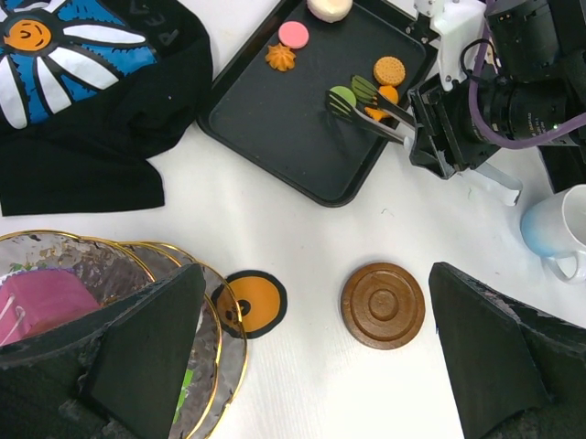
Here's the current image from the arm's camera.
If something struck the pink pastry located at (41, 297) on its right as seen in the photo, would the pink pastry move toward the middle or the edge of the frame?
the edge
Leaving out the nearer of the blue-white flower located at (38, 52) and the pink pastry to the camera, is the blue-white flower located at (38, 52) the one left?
yes
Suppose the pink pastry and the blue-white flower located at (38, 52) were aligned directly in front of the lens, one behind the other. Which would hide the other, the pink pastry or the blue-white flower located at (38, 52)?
the pink pastry
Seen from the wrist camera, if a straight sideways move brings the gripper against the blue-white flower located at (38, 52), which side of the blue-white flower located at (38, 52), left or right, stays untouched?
left
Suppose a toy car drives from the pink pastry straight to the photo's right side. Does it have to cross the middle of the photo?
yes
